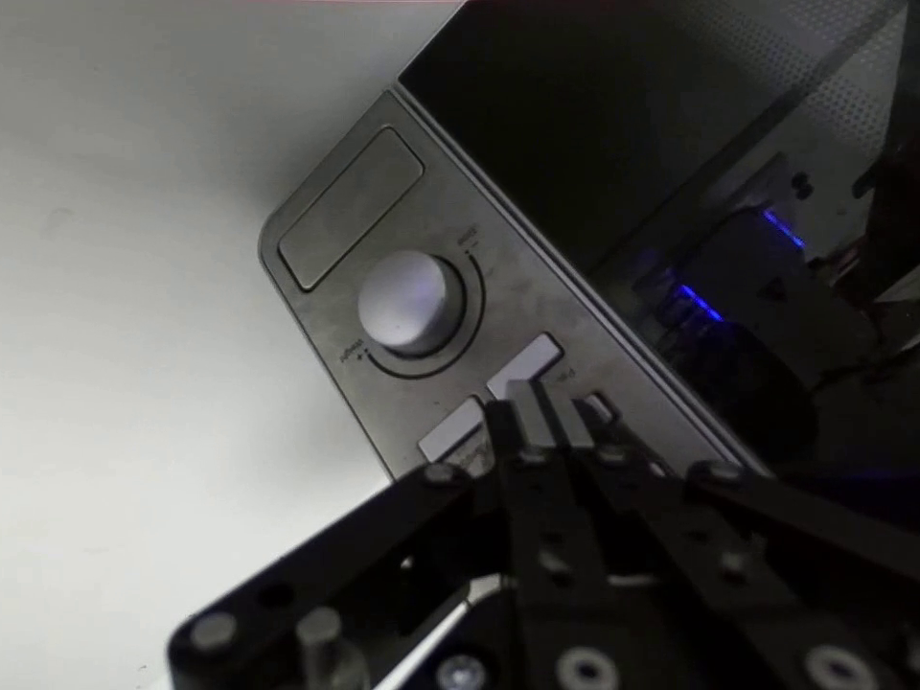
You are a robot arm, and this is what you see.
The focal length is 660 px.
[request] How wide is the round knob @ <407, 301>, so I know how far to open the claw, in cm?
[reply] 3 cm.
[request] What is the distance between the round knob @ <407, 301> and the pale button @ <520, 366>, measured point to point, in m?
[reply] 0.04 m.
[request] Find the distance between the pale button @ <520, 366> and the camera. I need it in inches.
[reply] 7 in.
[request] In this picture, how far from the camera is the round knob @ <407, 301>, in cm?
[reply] 19 cm.
